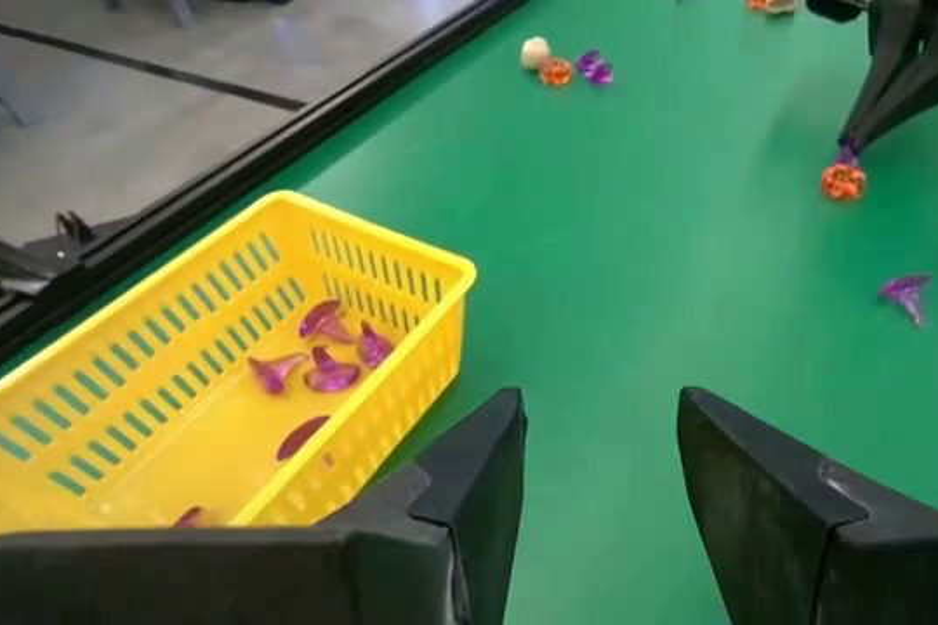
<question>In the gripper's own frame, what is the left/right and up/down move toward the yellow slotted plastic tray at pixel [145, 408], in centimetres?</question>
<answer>Aligning the claw with the yellow slotted plastic tray at pixel [145, 408] in the gripper frame takes 16.9cm to the left and 5.3cm down.</answer>
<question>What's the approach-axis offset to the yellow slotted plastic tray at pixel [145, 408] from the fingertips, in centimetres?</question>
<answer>The fingertips would draw even with the yellow slotted plastic tray at pixel [145, 408] after a forward move of 9.7cm.</answer>
